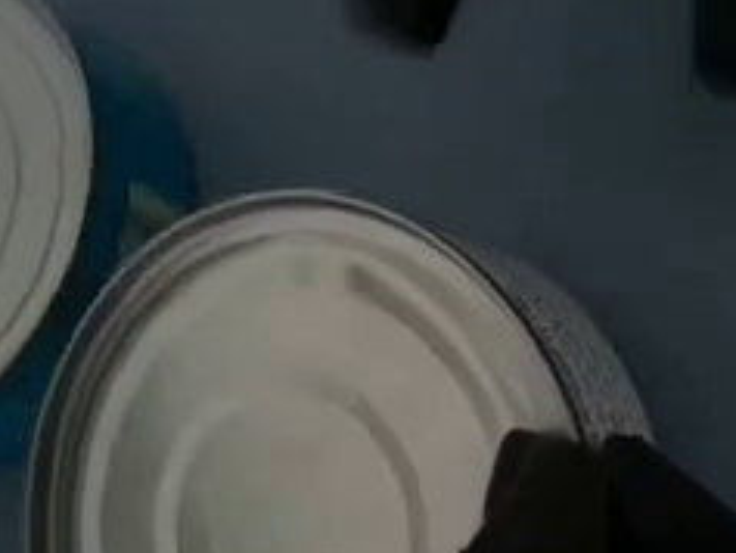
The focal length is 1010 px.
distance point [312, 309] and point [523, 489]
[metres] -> About 0.047 metres.
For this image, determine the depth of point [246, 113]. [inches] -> About 7.4 inches from the camera.
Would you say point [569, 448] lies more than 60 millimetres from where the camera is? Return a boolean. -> true
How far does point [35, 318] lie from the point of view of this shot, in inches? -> 6.1 inches.
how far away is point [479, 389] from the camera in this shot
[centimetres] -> Roughly 11.9 centimetres from the viewpoint.
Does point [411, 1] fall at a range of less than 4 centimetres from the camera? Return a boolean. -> false
